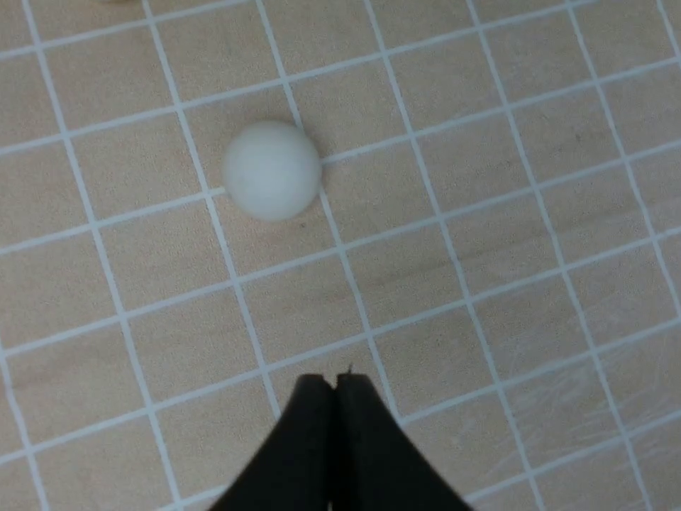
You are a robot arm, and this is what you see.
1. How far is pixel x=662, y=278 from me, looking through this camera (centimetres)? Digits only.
30.6
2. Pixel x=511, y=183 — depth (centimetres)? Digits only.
29.8
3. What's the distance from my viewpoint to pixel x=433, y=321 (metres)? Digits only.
0.282
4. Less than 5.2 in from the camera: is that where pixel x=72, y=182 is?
No
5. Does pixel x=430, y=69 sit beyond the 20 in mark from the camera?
No
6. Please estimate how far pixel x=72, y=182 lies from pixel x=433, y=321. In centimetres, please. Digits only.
16.4
